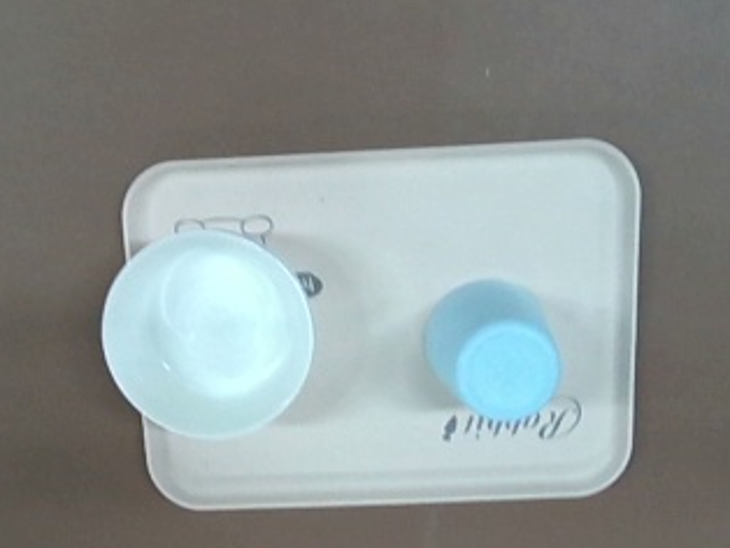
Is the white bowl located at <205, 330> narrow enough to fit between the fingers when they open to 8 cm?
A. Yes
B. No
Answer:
B
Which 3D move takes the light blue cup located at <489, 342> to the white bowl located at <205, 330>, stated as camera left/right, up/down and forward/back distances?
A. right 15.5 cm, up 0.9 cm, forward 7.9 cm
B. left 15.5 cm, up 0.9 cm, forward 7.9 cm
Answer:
B
